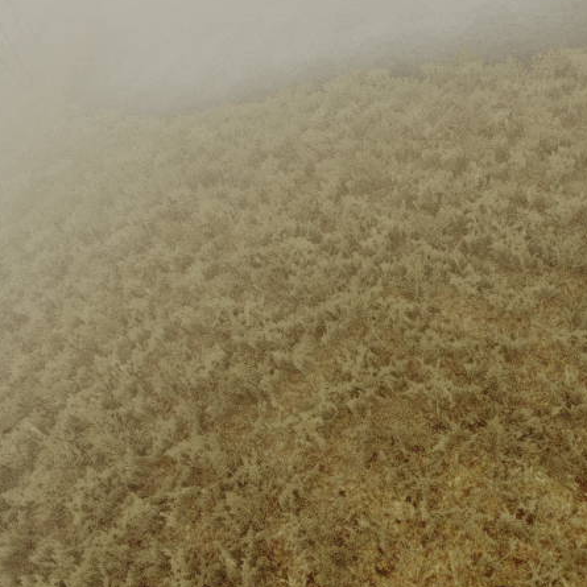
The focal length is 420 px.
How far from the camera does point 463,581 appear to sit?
165 inches

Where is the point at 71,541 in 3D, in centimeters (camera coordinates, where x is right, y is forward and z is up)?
(-273, 572, -301)

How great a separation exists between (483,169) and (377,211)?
1.84m

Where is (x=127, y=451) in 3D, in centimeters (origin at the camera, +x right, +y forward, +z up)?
(-209, 569, -195)

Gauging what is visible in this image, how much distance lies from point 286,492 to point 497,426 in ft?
7.72

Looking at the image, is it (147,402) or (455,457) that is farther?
(147,402)

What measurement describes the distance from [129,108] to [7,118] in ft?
19.1

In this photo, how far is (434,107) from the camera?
7767 millimetres

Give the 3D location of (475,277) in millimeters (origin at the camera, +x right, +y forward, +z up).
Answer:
(2414, 5520, 235)

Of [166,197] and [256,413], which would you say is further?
[166,197]

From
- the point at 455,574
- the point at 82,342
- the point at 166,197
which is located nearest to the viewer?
the point at 455,574

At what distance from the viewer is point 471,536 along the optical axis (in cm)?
432

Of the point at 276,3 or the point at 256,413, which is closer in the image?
the point at 256,413

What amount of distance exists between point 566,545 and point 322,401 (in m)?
2.61

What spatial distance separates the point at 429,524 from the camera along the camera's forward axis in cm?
433

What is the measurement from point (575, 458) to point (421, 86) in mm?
7258

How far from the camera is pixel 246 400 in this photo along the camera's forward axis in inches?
237

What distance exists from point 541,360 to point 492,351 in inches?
23.2

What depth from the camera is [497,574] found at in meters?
4.13

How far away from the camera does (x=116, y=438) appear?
5.74 meters

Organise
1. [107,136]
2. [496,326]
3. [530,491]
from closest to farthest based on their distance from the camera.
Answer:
[530,491]
[496,326]
[107,136]

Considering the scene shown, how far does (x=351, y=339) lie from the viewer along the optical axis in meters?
5.67

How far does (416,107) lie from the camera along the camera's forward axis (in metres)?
7.78
